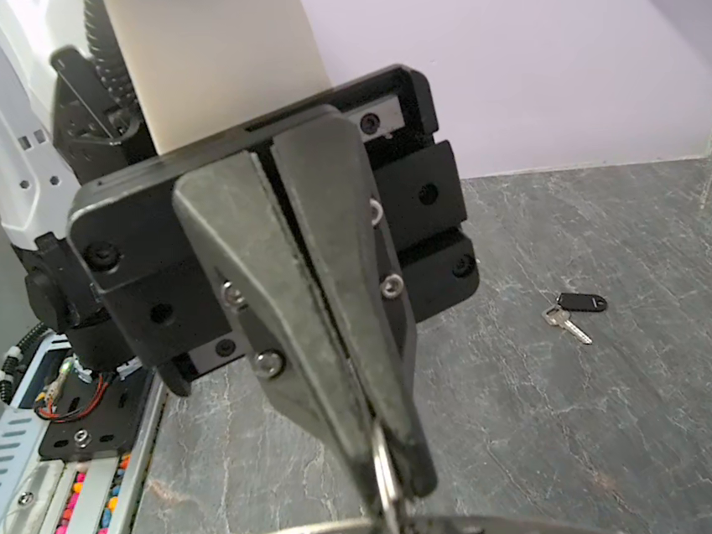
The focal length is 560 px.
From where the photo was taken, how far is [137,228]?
141 mm

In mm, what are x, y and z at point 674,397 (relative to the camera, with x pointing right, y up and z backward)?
(268, -101, -454)

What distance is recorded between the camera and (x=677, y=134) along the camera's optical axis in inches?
30.49

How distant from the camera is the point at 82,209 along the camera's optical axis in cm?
13.8

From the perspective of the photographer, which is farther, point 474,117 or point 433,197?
point 474,117

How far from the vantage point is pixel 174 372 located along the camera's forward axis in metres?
0.17

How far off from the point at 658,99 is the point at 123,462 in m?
0.76

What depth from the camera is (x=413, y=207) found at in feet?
0.55

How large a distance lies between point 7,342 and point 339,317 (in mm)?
580

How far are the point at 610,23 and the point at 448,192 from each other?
658 millimetres

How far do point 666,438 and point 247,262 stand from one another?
0.43 meters

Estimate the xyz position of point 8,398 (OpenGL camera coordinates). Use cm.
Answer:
(-30.0, -10.5, -53.2)

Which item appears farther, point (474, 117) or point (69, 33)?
point (474, 117)

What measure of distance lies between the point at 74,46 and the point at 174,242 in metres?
0.18

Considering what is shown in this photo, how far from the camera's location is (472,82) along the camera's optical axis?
0.73 meters

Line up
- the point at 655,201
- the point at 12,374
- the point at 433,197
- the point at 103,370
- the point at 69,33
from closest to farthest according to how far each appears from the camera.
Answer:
the point at 433,197 < the point at 69,33 < the point at 103,370 < the point at 12,374 < the point at 655,201

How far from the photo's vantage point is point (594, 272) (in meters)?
0.58

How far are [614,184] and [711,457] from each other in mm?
370

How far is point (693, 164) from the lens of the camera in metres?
0.71

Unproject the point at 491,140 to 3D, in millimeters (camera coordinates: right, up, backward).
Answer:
(198, 171, -782)

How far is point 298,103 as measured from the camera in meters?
0.16

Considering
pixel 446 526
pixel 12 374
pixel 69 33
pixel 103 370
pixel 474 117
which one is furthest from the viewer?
pixel 474 117

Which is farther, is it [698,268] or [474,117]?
[474,117]
